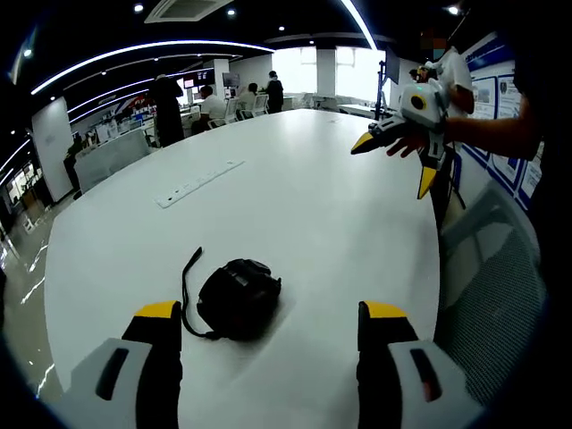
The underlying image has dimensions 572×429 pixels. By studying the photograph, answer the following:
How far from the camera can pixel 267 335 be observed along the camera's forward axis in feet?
0.649

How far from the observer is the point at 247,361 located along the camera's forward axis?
0.171m

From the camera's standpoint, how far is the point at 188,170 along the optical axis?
0.589 metres

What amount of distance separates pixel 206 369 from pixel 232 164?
1.839ft

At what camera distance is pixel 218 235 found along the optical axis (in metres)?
0.338

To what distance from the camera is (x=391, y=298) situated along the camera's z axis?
0.720ft

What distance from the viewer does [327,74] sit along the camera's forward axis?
4.425 m

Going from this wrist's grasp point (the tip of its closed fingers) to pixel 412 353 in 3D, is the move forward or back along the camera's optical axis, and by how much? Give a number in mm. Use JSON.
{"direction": "back", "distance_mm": 68}

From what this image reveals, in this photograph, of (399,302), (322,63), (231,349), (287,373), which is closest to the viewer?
(287,373)

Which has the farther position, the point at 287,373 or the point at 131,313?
the point at 131,313

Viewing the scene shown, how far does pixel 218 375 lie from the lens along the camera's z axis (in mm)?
153

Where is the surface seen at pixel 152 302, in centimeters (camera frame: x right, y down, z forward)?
(-19.3, 12.9, 22.3)

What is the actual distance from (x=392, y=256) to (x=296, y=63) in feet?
22.672

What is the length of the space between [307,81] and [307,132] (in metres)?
5.725

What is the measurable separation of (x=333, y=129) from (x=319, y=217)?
849 millimetres

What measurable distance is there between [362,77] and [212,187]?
5882 mm

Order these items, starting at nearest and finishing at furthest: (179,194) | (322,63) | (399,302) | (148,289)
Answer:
(399,302) → (148,289) → (179,194) → (322,63)

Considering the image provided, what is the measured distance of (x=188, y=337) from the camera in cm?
19.0

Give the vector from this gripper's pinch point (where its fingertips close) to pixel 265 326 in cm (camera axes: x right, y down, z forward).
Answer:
(-1.9, 7.6, 9.2)

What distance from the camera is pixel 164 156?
2.484ft

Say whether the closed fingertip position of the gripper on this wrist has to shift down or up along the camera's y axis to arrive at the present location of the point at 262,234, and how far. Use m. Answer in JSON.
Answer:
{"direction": "up", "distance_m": 0.030}

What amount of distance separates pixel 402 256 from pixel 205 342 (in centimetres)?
33.5

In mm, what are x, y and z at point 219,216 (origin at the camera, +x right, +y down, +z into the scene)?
(-122, -4, 381)

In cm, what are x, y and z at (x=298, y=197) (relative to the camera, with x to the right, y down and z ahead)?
(4.7, -4.8, 42.5)

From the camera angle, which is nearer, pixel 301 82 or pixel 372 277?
pixel 372 277

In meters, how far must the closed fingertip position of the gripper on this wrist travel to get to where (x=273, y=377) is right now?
0.125

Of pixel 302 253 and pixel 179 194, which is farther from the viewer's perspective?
pixel 179 194
